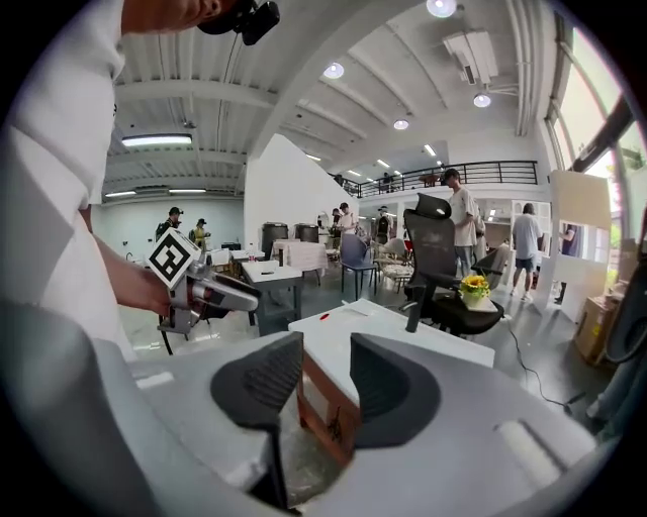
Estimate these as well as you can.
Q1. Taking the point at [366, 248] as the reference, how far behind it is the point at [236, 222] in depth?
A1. Around 2.70m.

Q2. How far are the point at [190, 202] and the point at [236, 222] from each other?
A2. Around 1.71m.

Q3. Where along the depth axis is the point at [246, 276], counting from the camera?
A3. Around 1.44m.

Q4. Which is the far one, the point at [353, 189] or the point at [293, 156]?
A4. The point at [353, 189].

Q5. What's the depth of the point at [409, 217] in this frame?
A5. Around 0.96m.

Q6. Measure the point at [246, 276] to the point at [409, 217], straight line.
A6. Around 1.53m.

